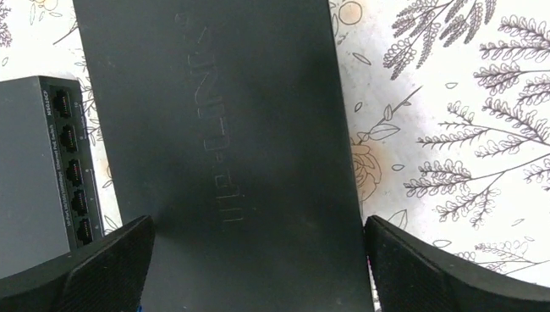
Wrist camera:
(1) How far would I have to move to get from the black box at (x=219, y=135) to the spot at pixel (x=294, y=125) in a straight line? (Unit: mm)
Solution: 29 mm
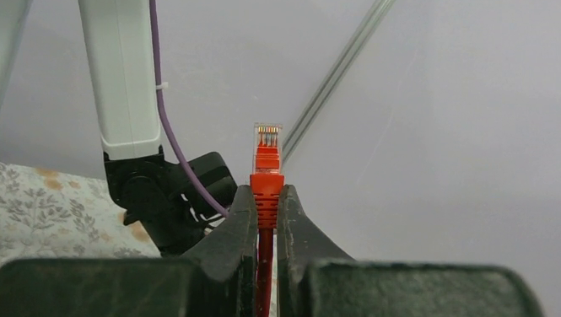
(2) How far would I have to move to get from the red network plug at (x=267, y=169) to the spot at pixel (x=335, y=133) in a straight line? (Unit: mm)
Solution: 845 mm
